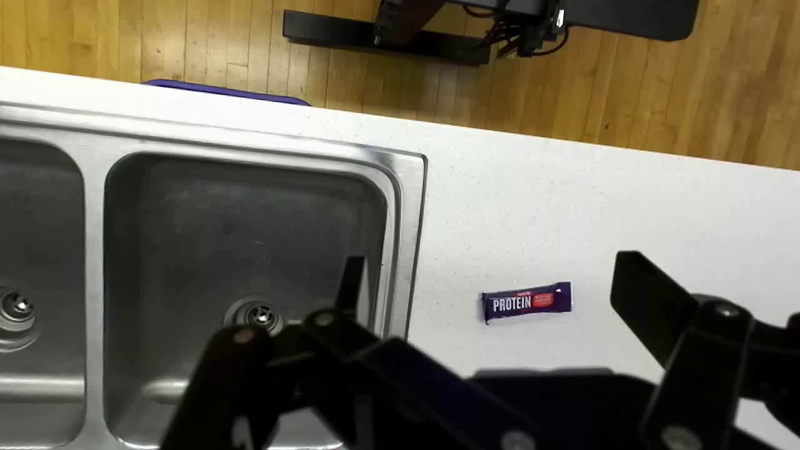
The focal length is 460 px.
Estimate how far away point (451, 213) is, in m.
0.643
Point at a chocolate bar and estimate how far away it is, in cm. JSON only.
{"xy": [528, 302], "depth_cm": 67.5}
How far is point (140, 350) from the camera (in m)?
0.723
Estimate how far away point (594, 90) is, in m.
1.534
